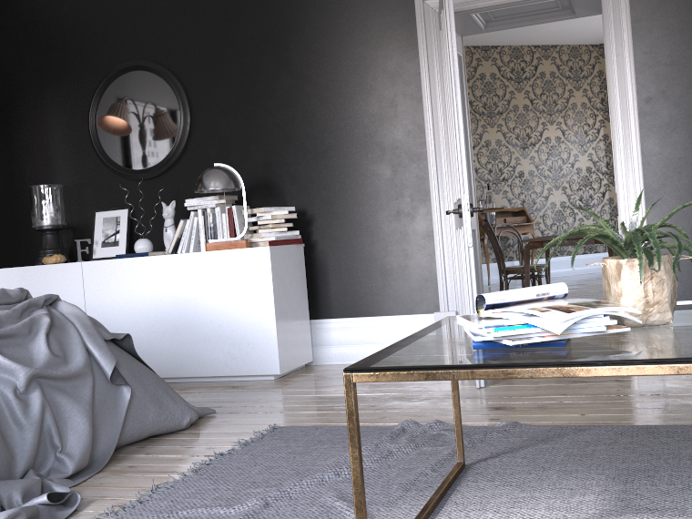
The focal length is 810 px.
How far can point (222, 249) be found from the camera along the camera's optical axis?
214 inches

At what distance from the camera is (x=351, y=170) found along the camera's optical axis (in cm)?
575

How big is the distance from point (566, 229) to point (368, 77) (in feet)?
28.4

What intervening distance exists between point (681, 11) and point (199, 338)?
375 centimetres

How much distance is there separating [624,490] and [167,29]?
4967 millimetres

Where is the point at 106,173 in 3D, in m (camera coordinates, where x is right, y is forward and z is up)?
(-1.89, 6.46, 0.68)

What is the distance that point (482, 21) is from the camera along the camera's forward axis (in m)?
5.77

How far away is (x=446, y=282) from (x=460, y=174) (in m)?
1.28

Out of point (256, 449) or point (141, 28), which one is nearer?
point (256, 449)

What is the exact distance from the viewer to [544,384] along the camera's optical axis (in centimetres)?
440

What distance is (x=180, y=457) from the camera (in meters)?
3.54

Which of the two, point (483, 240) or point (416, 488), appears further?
point (483, 240)

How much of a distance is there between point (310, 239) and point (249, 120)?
1.01 meters

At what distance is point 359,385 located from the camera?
488cm

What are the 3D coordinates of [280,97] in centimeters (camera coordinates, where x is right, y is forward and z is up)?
(-47, 591, 118)

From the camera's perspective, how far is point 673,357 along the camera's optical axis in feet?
5.58

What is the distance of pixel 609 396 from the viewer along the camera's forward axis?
397 centimetres

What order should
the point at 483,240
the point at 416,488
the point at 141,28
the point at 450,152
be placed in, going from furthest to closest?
the point at 483,240
the point at 141,28
the point at 450,152
the point at 416,488

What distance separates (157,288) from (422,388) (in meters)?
2.05

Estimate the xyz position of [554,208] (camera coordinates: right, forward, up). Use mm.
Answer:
(3504, 13463, 866)

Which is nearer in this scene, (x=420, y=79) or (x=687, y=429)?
(x=687, y=429)

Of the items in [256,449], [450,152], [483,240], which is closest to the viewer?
[256,449]

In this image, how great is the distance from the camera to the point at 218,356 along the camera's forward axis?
5443mm
